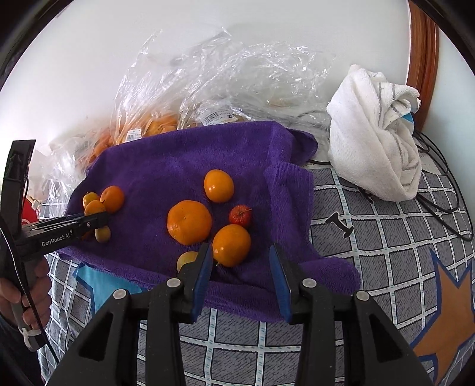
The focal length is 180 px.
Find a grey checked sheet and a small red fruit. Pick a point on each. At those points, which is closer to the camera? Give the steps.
Grey checked sheet: pixel (386, 252), depth ≈ 13.3 cm
Small red fruit: pixel (240, 215), depth ≈ 16.8 cm
Comparison: 13.3 < 16.8
Closer: grey checked sheet
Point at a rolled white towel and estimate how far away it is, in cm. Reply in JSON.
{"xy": [377, 134], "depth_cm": 13.7}
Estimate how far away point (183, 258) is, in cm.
14.5
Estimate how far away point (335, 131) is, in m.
0.196
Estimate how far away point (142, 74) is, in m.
0.254
